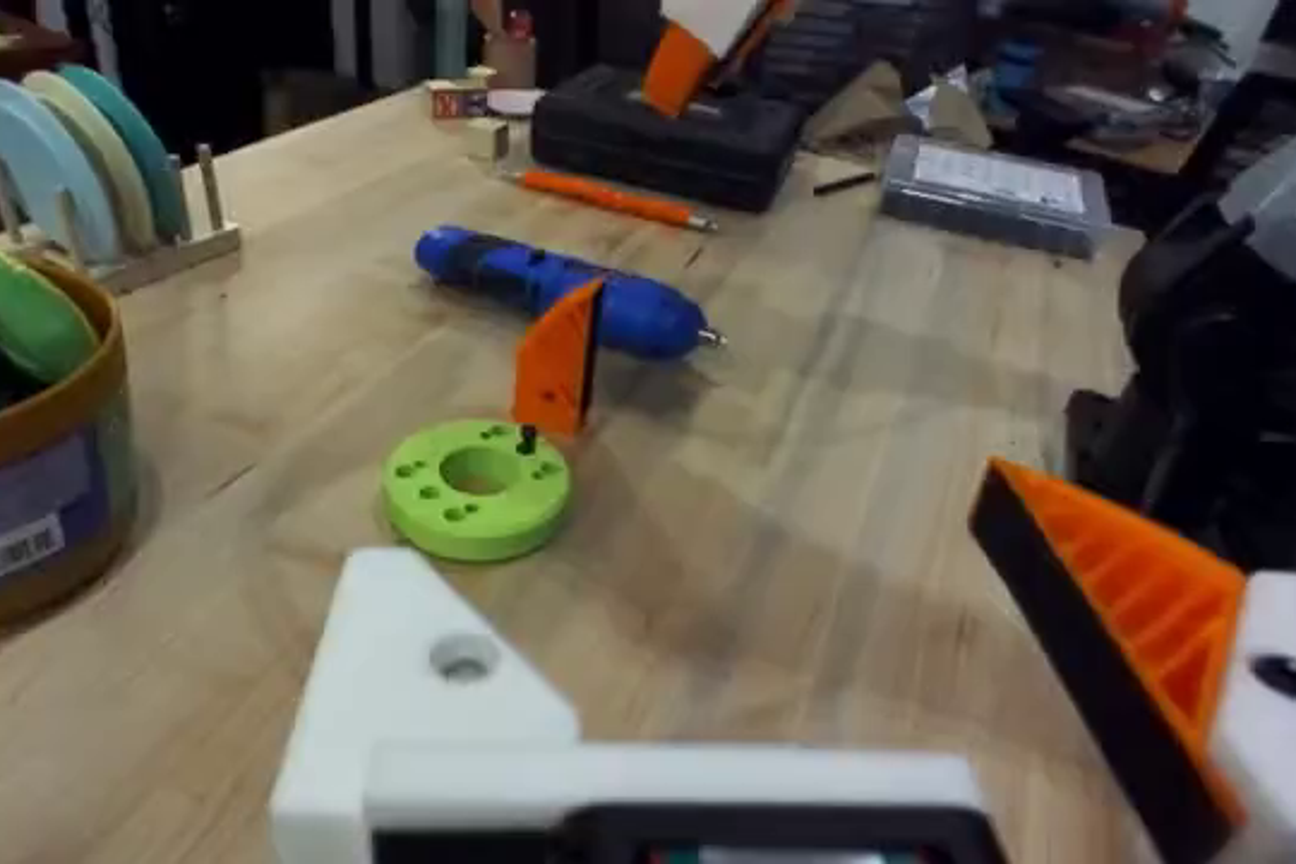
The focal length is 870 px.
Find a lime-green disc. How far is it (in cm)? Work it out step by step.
Position in the image: (474, 495)
Edges: (382, 490), (570, 490)
Span in the image = 570 - 382 = 188 px
Physical span ~ 8.6 cm
Distance = focal length * physical span / span in the image = 870 * 8.6 / 188 = 39.8 cm
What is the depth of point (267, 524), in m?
0.401
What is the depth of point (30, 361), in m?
0.344
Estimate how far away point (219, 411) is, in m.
0.467
